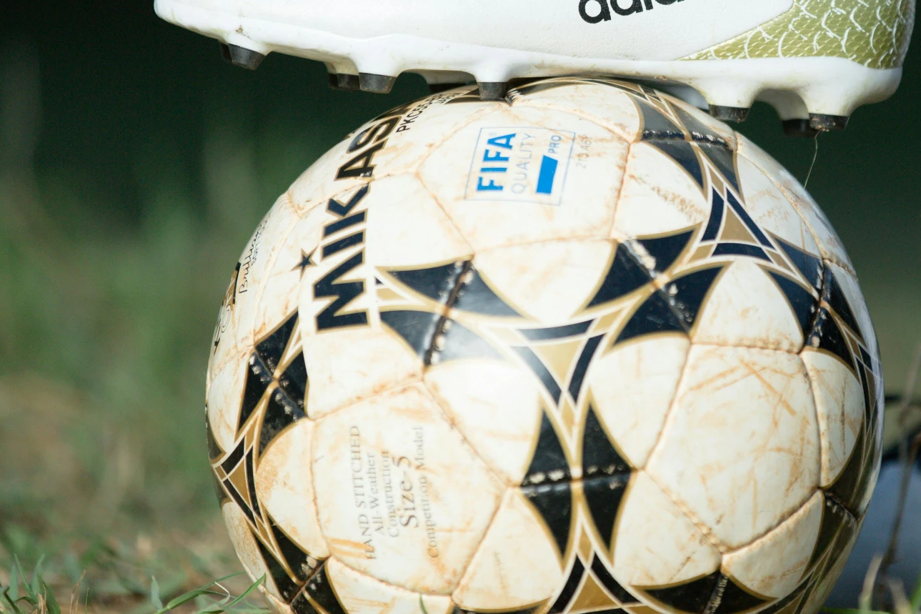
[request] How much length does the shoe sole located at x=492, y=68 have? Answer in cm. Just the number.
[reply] 25.4
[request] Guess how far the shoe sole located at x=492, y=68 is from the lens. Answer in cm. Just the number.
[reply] 74.2
